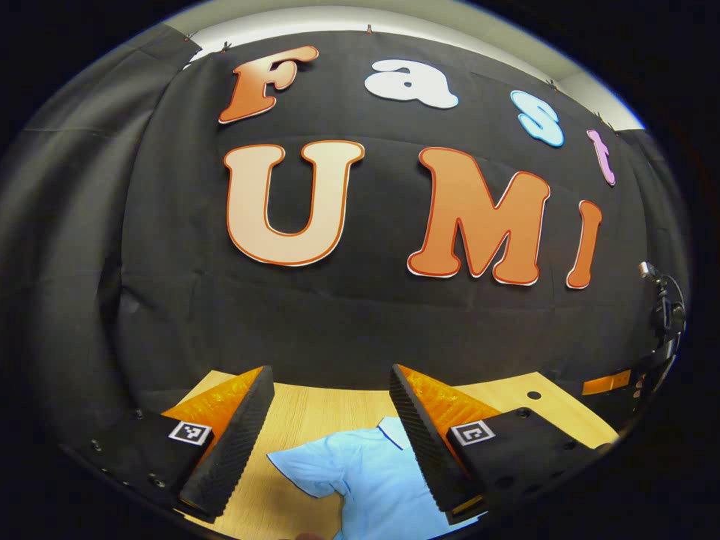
Q: Measured from the camera, is point <300, 380> farther than point <306, 436>?
[1] Yes
[2] No
A: 1
Q: Depth ordering question: point <368, 375> in front of point <490, 172> relative to the camera?
[1] Yes
[2] No
A: 2
Q: How far does the camera sit from point <339, 262>?
[1] 245 millimeters
[2] 520 millimeters
A: 2
Q: distance camera point <328, 398>
[1] 558 millimeters
[2] 824 millimeters
[3] 1218 millimeters
A: 1
Q: Tell me how far into the scene point <482, 334> sits, measured from the camera.
[1] 248 millimeters
[2] 524 millimeters
A: 2
Q: What's the distance between point <306, 436> and point <339, 262>?
[1] 831 millimeters
[2] 452 millimeters
[3] 1525 millimeters
[4] 2801 millimeters
A: 2
